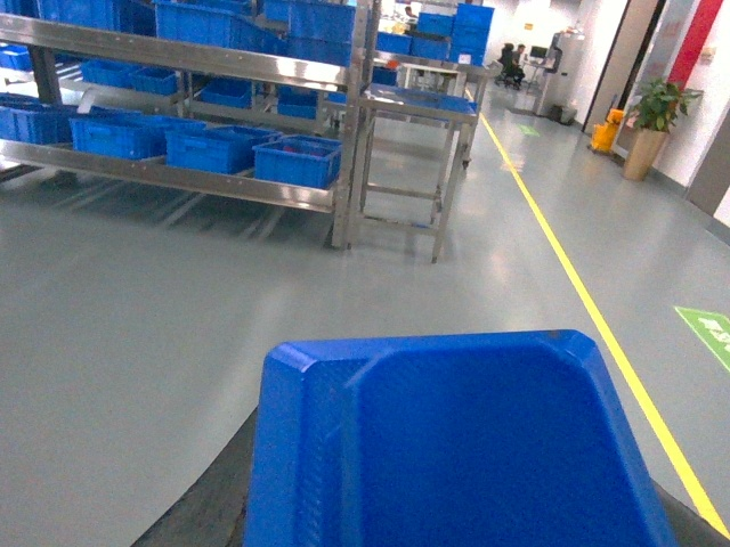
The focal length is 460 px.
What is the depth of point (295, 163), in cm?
212.9
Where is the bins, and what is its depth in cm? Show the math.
Pixel: (298, 160)
Edge pixels: (255, 156), (339, 165)
Apparent span = √((339 − 255)² + (165 − 156)²) = 84 px
Real span ≈ 41.4 cm
Depth = focal length × real span / apparent span = 460 × 41.4 / 84 = 226.7 cm
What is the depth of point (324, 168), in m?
2.14
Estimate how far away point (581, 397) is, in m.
0.06
